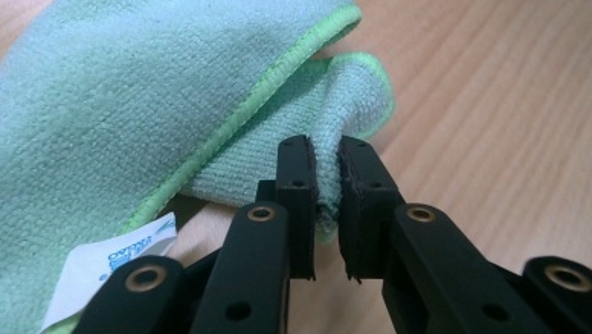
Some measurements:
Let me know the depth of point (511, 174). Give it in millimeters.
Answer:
139 millimeters
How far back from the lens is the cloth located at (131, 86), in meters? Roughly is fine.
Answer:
0.09 meters
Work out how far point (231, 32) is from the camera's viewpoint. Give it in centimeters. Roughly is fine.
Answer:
11 centimeters
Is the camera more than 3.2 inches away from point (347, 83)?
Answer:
yes
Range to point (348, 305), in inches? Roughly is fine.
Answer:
4 inches
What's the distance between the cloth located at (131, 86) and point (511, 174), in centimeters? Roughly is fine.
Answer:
15 centimeters
